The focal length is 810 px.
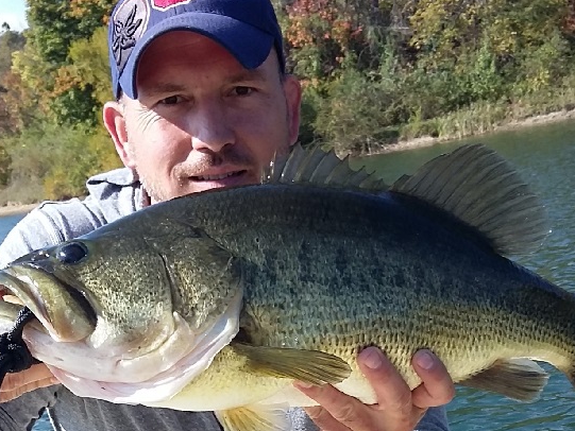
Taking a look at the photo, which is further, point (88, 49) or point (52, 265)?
point (88, 49)

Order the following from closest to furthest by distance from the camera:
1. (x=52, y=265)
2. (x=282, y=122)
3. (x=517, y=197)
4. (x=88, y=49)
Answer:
1. (x=52, y=265)
2. (x=517, y=197)
3. (x=282, y=122)
4. (x=88, y=49)

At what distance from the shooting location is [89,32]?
3301 centimetres

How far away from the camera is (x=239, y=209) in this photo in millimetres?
1933

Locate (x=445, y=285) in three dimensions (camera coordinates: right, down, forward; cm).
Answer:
(39, 17, 200)

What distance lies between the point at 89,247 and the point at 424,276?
31.6 inches

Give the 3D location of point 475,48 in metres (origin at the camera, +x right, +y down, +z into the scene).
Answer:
(7.53, -6.70, 32.56)

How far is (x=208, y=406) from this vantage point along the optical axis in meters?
1.81

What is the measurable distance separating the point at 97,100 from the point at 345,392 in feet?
105

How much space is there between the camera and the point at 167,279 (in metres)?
1.83

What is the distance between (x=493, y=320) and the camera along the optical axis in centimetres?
209

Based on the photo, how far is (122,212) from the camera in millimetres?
2730

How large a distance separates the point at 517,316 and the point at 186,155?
3.61ft

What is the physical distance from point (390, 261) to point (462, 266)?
0.22 metres

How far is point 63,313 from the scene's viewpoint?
168 centimetres

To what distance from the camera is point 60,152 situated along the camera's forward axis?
37079mm

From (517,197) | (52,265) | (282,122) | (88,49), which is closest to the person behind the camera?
(52,265)

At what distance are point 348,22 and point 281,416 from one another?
34.2 metres

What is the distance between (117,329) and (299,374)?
1.33 feet

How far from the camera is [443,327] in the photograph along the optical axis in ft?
6.47

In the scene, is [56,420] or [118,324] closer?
[118,324]

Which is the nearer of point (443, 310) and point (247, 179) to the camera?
point (443, 310)

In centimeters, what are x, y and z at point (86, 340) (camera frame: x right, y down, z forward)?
(-43, 27, 171)
